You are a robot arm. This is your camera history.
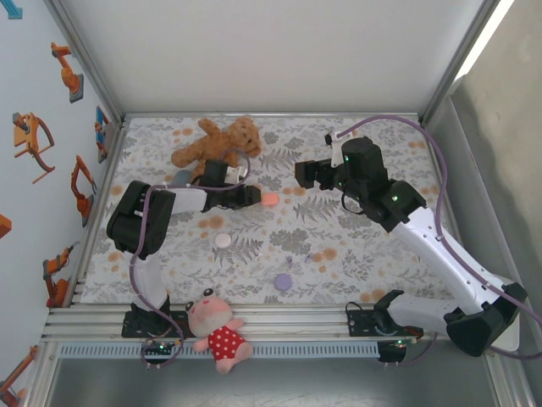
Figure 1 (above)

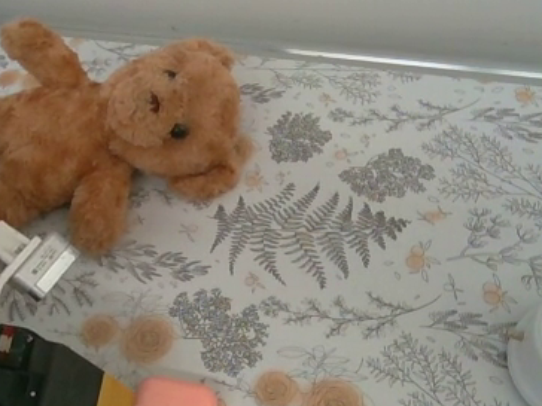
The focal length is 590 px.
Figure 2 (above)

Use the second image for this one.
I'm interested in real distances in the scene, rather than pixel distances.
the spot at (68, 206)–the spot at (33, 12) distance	37.1 centimeters.
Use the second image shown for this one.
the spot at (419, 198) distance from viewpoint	49.0 centimeters.
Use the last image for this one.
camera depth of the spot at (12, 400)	30.5 centimeters.
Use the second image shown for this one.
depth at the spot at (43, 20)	75.9 centimeters.
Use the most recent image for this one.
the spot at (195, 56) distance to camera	50.5 centimeters.
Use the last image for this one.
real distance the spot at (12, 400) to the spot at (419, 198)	33.9 centimeters.
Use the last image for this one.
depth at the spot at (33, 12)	76.6 centimeters.
